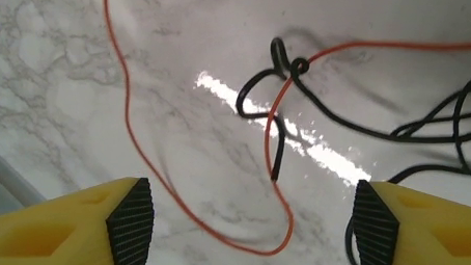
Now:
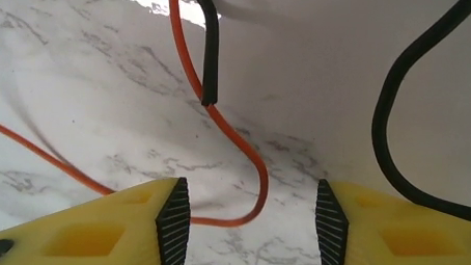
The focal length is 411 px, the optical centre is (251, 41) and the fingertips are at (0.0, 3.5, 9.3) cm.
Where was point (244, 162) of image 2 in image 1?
[282, 220]
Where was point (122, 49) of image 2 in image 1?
[232, 142]
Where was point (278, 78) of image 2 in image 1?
[311, 177]
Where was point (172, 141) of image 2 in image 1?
[244, 201]
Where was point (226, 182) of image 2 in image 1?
[269, 231]
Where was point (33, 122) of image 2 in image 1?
[167, 171]
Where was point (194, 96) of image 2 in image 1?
[266, 176]
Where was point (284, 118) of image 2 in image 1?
[310, 201]
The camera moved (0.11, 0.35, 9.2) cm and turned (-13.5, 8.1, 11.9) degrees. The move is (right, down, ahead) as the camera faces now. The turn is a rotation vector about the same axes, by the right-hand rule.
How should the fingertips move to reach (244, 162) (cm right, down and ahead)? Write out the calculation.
Match in image 1: (282, 220)
Lens distortion: small
With the camera's turn undone = (282, 220) rotated by (13.5, -8.1, -11.9) degrees = (248, 110)
Disparity in y = 110 - 162 = -52 px
Pixels from centre = 110 - 41 = 69 px
Depth = (focal length * move down - pixels from centre * move ahead) / disparity = (411 * 0.35 - 69 * 9.2) / (-52) = (143.85 - 634.8) / (-52) = -490.95 / (-52) = 9.4 cm
Right of the camera = (x - centre x) * depth / focal length = (244 - 251) * 9.4 / 411 = -0.2 cm
Down from the camera = (y - centre y) * depth / focal length = (162 - 41) * 9.4 / 411 = 2.8 cm
Offset = (right, down, depth) - fingertips = (-0.2, 2.8, 9.4) - (0.0, 3.5, 9.3) = (-0.2, -0.7, 0.1) cm
Would closing now pinch that exact spot? yes
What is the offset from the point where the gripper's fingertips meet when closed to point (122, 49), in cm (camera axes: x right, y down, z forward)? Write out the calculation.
Match in image 1: (232, 142)
Lens distortion: small
With the camera's turn undone = (232, 142) rotated by (13.5, -8.1, -11.9) degrees = (186, 52)
Disparity in x = 186 - 122 = 64 px
Pixels from centre = 186 - 251 = -65 px
Depth = (focal length * move right - pixels from centre * move ahead) / disparity = (411 * 0.11 - (-65) * 9.2) / 64 = (45.21 - (-598)) / 64 = 643.21 / 64 = 10.1 cm
Right of the camera = (x - centre x) * depth / focal length = (122 - 251) * 10.1 / 411 = -3.2 cm
Down from the camera = (y - centre y) * depth / focal length = (49 - 41) * 10.1 / 411 = 0.2 cm
Offset = (right, down, depth) - fingertips = (-3.2, 0.2, 10.1) - (0.0, 3.5, 9.3) = (-3.2, -3.3, 0.8) cm
Would closing now pinch that exact spot? no
